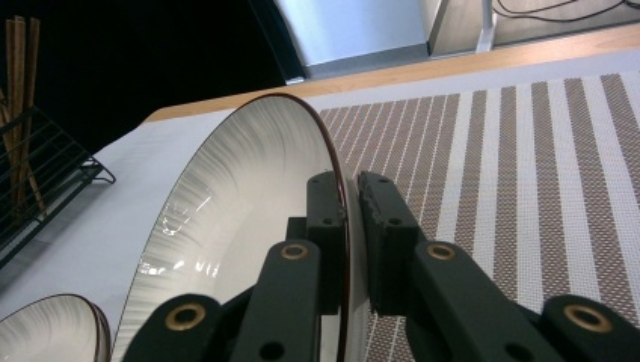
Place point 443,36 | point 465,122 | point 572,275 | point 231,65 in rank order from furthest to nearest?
point 443,36
point 231,65
point 465,122
point 572,275

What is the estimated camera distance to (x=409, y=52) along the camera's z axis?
67.19 inches

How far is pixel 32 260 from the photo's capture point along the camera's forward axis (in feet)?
1.285

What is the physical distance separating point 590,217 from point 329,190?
17.4 cm

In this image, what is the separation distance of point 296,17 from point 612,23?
142.5cm

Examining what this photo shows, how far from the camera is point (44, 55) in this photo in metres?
1.079

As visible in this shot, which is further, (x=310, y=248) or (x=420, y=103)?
(x=420, y=103)

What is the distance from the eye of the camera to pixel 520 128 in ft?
0.815

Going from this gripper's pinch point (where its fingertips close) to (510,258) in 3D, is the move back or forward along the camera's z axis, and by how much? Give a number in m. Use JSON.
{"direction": "forward", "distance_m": 0.070}

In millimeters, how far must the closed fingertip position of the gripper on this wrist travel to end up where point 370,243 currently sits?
31

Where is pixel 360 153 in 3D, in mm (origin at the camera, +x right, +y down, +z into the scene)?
(38, -25, 302)

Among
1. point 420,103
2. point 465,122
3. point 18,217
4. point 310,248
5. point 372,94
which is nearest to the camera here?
point 310,248

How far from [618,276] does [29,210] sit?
55.5cm

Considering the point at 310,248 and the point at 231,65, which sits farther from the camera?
the point at 231,65

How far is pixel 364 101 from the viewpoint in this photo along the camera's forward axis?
0.363 m

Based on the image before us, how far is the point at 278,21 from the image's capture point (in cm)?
183.6

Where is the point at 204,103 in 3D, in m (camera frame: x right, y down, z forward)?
(-0.207, -0.139, 0.591)

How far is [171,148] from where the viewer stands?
1.552 ft

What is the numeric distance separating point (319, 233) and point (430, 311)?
2.9 cm

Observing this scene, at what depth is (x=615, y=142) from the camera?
210mm

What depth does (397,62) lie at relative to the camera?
1.772 meters

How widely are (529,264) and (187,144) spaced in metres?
0.425

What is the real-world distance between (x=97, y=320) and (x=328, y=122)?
0.866 ft

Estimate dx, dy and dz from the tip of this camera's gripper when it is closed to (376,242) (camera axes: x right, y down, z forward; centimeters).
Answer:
(0.5, 0.8, -3.5)

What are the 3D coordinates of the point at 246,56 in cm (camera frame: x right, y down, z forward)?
(-32.6, -55.9, 148.0)

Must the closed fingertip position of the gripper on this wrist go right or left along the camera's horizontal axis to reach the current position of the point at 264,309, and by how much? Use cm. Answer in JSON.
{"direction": "left", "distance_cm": 1.8}

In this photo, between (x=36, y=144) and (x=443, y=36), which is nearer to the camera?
(x=36, y=144)
